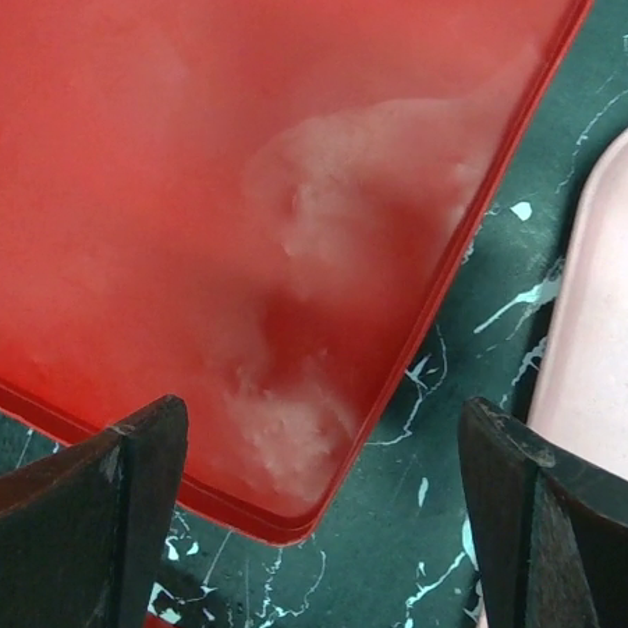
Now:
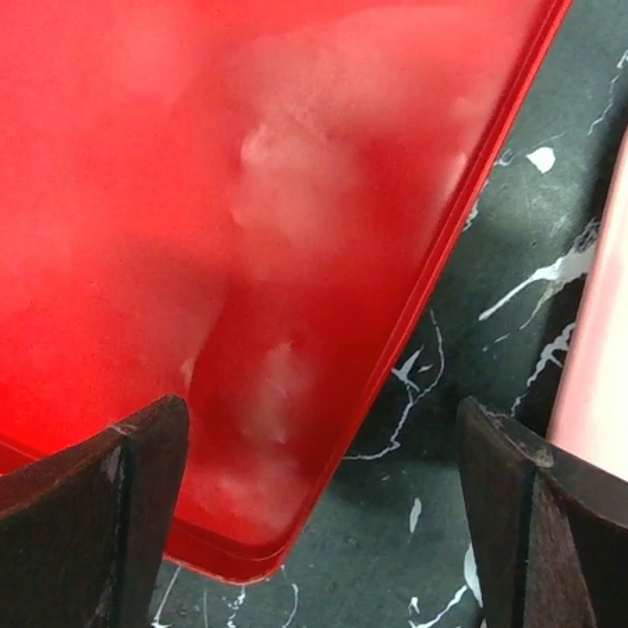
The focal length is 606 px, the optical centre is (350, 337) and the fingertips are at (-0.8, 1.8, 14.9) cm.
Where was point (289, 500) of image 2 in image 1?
[320, 480]
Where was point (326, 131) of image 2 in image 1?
[359, 187]
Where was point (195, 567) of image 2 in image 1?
[243, 532]
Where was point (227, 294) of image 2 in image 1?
[276, 310]
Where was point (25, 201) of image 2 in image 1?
[119, 235]
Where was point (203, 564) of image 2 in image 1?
[249, 531]
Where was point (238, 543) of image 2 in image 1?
[277, 515]
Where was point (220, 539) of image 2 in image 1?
[262, 512]
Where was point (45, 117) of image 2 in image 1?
[140, 172]
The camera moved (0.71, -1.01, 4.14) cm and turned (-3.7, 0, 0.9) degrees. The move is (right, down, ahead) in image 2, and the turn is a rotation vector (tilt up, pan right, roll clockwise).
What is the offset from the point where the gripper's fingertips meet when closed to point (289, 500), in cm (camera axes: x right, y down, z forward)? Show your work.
Match in image 1: (320, 480)
Lens distortion: small
Without the rotation = (320, 480) rotated by (3.7, 0, -0.9) degrees = (322, 440)
Parallax in y = 440 - 500 = -60 px
Pixels from centre = 440 - 337 = 103 px
Depth = (focal length * move down - pixels from centre * move ahead) / parallax = (606 * (-1.01) - 103 * 4.14) / (-60) = (-612.06 - 426.42) / (-60) = -1038.48 / (-60) = 17.3 cm
Right of the camera = (x - centre x) * depth / focal length = (289 - 350) * 17.3 / 606 = -1.7 cm
Down from the camera = (y - centre y) * depth / focal length = (500 - 337) * 17.3 / 606 = 4.7 cm
Offset = (right, down, depth) - fingertips = (-1.7, 4.7, 17.3) - (-0.8, 1.8, 14.9) = (-0.9, 2.9, 2.4) cm
Would the fingertips close on that exact spot? no
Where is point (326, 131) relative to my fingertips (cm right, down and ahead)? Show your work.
Match in image 1: (359, 187)
Lens distortion: small
Without the rotation = (359, 187) rotated by (3.7, 0, -0.9) degrees = (356, 145)
Parallax in x = 356 - 326 = 30 px
Pixels from centre = 356 - 350 = 6 px
Depth = (focal length * move right - pixels from centre * move ahead) / parallax = (606 * 0.71 - 6 * 4.14) / 30 = (430.26 - 24.84) / 30 = 405.42 / 30 = 13.5 cm
Right of the camera = (x - centre x) * depth / focal length = (326 - 350) * 13.5 / 606 = -0.5 cm
Down from the camera = (y - centre y) * depth / focal length = (131 - 337) * 13.5 / 606 = -4.6 cm
Offset = (right, down, depth) - fingertips = (-0.5, -4.6, 13.5) - (-0.8, 1.8, 14.9) = (0.3, -6.4, -1.4) cm
Would the fingertips close on that exact spot? no
